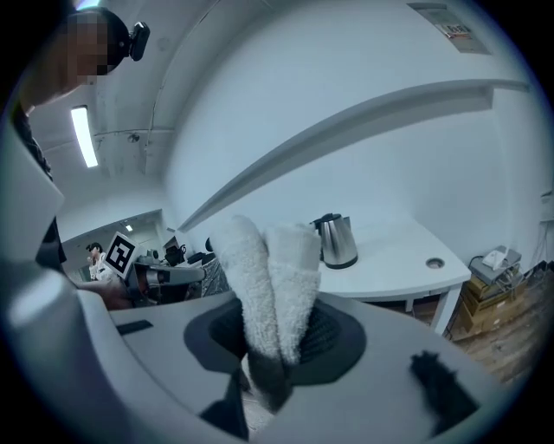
Input: I need the actual distance from the spot at pixel (348, 262) to the spot at pixel (297, 231), not the on-screen one. (in centimetres) Round it. Digits only.
Output: 51
Input: What's the depth to the spot at pixel (327, 244), in centimetres? Round it. Digits only.
Output: 50
Input: the spot at pixel (161, 173) vs the spot at pixel (222, 257), which is further away
Output: spot at pixel (161, 173)
